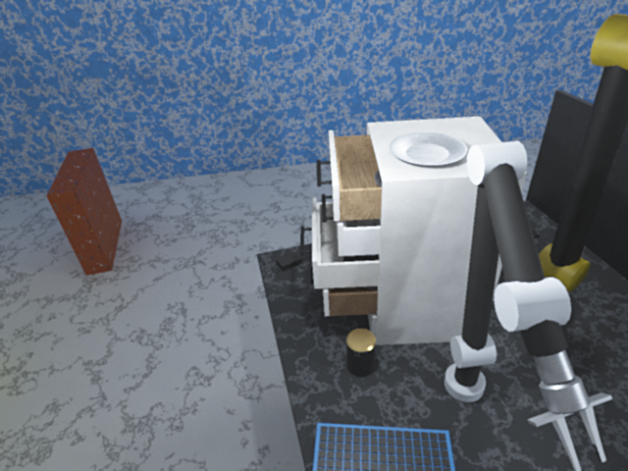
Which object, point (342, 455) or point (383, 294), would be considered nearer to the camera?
point (342, 455)

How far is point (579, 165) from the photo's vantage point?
0.962 metres

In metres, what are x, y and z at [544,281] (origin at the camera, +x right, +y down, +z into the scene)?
(0.341, 0.068, 0.640)

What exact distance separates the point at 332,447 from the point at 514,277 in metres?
0.576

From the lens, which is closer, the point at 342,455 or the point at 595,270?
the point at 342,455

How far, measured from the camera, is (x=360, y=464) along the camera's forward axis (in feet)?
3.055

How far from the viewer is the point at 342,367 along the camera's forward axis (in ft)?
3.770

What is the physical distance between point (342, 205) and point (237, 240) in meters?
2.064

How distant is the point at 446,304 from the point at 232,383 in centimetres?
128.0

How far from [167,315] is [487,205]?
2024 mm

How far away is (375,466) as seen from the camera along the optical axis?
3.029ft

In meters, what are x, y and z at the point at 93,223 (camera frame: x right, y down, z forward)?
(-1.311, -0.073, 2.568)

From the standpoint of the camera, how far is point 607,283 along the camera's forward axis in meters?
1.341

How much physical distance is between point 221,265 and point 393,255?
6.185ft

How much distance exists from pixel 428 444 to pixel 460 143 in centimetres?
67.4

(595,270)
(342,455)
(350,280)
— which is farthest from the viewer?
(595,270)

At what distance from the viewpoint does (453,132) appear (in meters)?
1.061

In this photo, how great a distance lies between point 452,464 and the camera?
920 mm

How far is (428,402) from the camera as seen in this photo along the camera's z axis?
1053 millimetres

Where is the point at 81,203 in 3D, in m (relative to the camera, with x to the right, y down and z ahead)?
(-1.312, -0.180, 2.439)

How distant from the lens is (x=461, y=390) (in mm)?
1037

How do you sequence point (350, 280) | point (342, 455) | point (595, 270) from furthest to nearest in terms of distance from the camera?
1. point (595, 270)
2. point (350, 280)
3. point (342, 455)

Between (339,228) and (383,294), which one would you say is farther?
(383,294)
